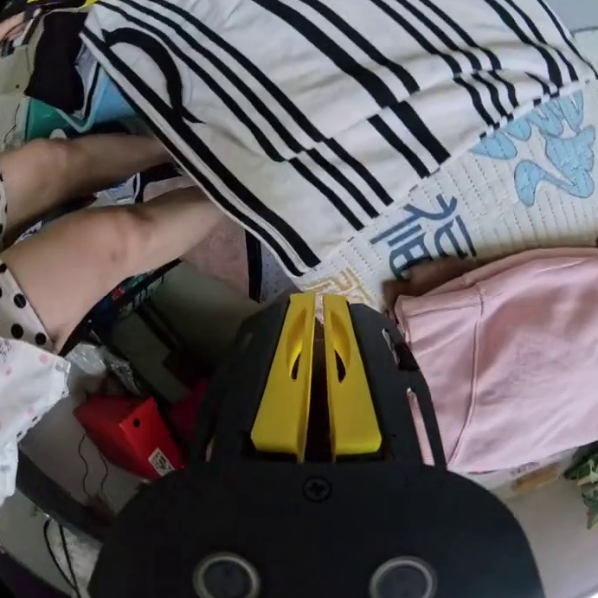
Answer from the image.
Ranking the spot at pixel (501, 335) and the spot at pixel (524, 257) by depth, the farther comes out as the spot at pixel (501, 335).
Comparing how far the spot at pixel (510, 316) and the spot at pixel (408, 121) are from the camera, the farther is the spot at pixel (510, 316).
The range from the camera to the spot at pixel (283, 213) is 295 mm.
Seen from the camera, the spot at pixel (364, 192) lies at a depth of 259 mm.
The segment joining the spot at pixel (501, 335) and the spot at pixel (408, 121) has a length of 293 mm.
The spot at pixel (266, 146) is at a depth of 253 mm.
